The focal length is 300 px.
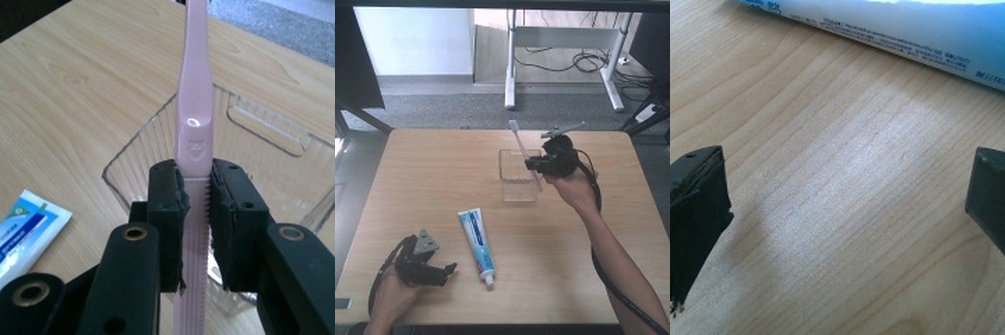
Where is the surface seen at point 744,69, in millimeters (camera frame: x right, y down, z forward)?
(-45, -47, 144)

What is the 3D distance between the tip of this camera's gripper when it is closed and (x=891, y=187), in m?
0.018

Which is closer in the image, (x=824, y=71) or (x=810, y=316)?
(x=810, y=316)

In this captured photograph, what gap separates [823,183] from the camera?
121mm

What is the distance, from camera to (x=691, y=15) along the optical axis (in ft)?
0.516

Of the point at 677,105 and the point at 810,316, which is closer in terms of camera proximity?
the point at 810,316

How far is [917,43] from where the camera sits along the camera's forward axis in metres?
0.127

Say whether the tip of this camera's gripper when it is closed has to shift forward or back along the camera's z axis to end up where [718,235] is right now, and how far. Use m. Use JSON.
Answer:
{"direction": "back", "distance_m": 0.021}

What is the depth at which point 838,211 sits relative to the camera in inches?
4.59

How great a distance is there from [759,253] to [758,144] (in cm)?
4.5

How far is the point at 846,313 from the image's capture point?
103 mm

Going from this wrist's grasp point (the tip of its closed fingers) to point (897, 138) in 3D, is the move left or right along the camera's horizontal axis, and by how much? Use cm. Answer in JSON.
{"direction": "right", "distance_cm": 1.8}

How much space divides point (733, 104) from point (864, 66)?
0.208ft

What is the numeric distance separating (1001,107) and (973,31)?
3.8 centimetres

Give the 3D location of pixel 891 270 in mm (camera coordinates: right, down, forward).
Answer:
(19, 37, 109)

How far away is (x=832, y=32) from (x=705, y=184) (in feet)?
0.333

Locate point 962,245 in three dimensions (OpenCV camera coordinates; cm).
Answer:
(4.6, 2.8, 11.2)

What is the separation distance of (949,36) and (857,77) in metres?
0.042

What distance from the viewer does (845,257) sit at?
0.110 m

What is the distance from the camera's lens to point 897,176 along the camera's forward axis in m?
0.122

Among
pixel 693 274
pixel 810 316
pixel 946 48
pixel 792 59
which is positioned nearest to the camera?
pixel 693 274

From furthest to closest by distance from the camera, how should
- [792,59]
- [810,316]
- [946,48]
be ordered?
[792,59]
[946,48]
[810,316]

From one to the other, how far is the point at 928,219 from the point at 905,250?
15 millimetres

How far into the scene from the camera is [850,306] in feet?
0.341

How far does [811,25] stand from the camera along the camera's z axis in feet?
0.482

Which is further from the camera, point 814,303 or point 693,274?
point 814,303

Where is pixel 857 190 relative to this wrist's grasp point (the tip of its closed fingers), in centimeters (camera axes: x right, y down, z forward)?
(0.1, 0.7, 0.8)
